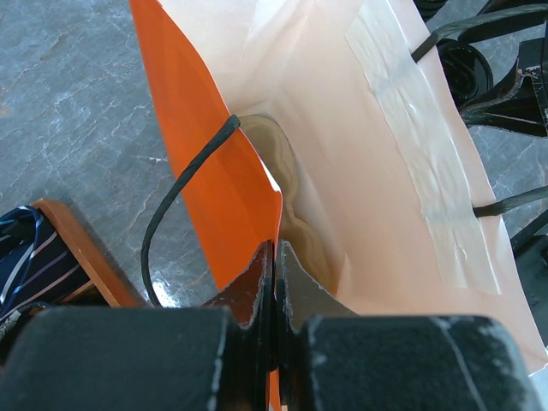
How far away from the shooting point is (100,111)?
365 mm

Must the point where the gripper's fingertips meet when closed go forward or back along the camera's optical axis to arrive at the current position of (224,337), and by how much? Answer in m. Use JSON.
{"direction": "back", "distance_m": 0.113}

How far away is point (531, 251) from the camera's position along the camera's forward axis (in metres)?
0.455

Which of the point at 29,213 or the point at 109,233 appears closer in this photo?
the point at 29,213

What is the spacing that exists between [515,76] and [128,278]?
374mm

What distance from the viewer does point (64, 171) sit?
1.147ft

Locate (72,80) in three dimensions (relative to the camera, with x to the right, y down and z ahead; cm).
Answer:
(-22.6, -13.8, 36.3)

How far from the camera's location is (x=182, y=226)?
1.205ft

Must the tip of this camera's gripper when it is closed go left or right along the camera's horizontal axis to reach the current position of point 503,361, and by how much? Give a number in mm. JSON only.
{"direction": "right", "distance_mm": 23}

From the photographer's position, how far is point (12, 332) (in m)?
0.255

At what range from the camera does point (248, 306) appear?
3.12 inches

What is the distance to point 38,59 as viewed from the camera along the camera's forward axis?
359 mm

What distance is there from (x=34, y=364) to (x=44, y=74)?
0.431m

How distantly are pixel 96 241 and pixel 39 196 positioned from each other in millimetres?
73

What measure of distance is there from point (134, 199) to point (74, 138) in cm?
9.1

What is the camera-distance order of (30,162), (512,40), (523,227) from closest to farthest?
1. (30,162)
2. (523,227)
3. (512,40)

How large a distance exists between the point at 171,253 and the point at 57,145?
165 mm

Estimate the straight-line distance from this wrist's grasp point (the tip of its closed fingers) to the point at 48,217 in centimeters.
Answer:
25.2

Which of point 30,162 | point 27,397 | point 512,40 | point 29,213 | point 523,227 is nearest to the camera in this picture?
point 27,397

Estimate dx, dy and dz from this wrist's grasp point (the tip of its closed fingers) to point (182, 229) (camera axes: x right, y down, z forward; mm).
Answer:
(-104, 6, 218)

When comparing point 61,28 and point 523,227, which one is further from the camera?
point 523,227

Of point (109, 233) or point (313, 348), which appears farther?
point (109, 233)

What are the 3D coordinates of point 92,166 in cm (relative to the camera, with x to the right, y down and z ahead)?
(-20.0, -4.3, 35.6)

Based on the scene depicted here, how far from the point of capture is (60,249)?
29.0 cm

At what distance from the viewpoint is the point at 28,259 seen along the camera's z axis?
0.887 ft

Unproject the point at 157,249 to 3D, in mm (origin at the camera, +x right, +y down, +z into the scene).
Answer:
(-130, 46, 359)
